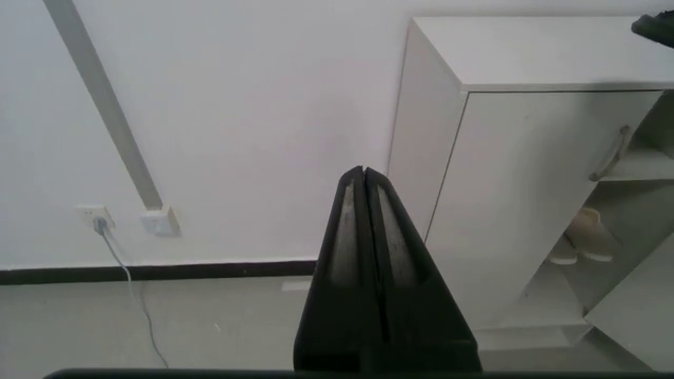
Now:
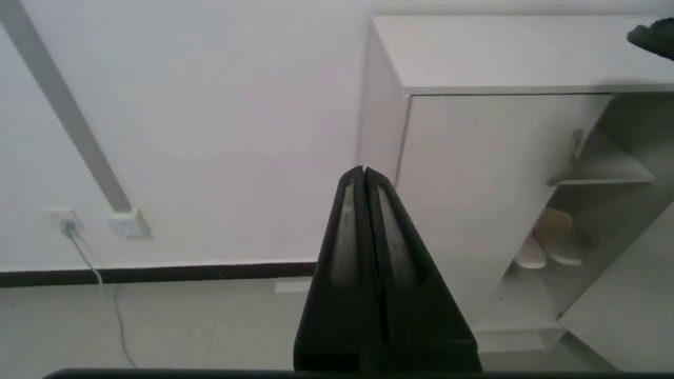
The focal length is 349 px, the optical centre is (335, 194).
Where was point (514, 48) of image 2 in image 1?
[560, 48]
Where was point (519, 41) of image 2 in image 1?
[563, 40]
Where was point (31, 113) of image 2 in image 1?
[73, 112]
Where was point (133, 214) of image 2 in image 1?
[164, 211]
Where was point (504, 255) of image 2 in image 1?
[539, 251]
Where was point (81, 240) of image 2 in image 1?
[112, 237]
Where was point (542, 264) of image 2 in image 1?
[574, 260]
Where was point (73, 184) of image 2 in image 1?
[108, 182]
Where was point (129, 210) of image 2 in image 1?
[160, 207]
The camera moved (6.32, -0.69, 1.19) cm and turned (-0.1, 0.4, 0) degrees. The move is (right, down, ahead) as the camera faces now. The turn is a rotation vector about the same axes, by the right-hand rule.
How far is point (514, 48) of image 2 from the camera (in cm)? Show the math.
Same point in image 1: (560, 48)
Lens distortion: small
Without the rotation = (560, 48) rotated by (0.1, -0.4, 0) degrees = (557, 48)
Shift in x = 557 - 514 = 43 px
Pixels from centre = 557 - 335 = 222 px
Depth = (focal length × move right - pixels from centre × move ahead) / shift = (349 × 6.32 - 222 × 1.19) / 43 = (2205.68 - 264.18) / 43 = 1941.5 / 43 = 45.2 cm
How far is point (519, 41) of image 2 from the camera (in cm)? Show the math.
Same point in image 1: (563, 40)
Lens distortion: small
Without the rotation = (563, 40) rotated by (0.1, -0.4, 0) degrees = (560, 40)
Shift in x = 560 - 519 = 41 px
Pixels from centre = 560 - 335 = 225 px
Depth = (focal length × move right - pixels from centre × move ahead) / shift = (349 × 6.32 - 225 × 1.19) / 41 = (2205.68 - 267.75) / 41 = 1937.93 / 41 = 47.3 cm
